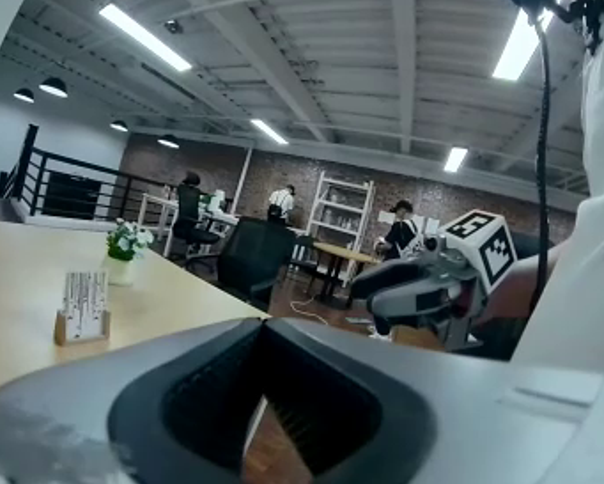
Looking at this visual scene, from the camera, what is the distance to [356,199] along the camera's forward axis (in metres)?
5.103

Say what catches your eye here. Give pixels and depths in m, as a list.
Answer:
- card stand (85,305): 0.413 m

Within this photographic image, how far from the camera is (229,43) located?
2695mm

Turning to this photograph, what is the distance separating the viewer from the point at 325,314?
11.695 ft

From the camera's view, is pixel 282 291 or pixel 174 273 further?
pixel 282 291

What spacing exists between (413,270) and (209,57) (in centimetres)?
406.2

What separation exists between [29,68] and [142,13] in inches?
122.04

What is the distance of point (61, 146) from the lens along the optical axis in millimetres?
3323

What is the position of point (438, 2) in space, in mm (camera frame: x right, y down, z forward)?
(1283, -1924, 1650)

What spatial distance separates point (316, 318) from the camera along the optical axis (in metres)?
3.338

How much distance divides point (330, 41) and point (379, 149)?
276.5 centimetres

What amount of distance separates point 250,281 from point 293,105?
9.745 ft

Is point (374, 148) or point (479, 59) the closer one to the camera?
point (479, 59)

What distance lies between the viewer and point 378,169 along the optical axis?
501.2 centimetres

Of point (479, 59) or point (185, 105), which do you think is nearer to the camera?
point (479, 59)

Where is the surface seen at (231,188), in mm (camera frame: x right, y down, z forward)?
(-1303, -965, 4775)

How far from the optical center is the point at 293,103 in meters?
3.631

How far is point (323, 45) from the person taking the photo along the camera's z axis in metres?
2.599
